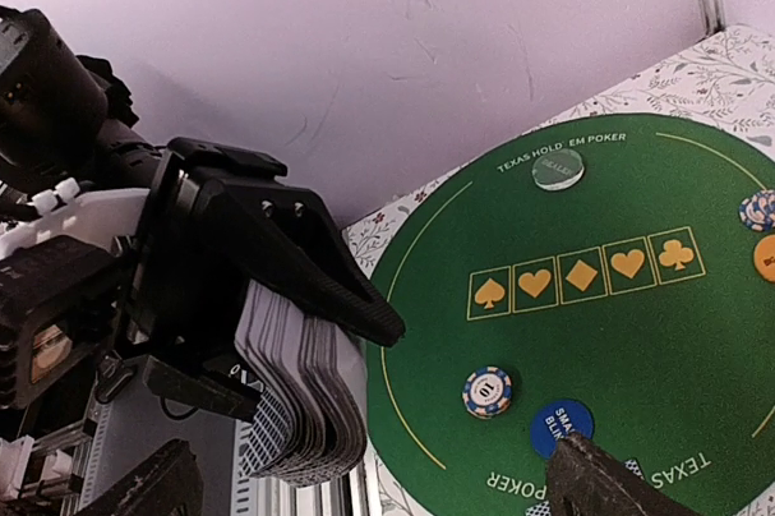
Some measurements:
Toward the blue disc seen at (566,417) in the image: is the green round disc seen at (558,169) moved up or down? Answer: Down.
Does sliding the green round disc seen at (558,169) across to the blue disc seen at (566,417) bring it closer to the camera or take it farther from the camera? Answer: Closer.
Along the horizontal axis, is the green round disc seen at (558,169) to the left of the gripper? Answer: No.
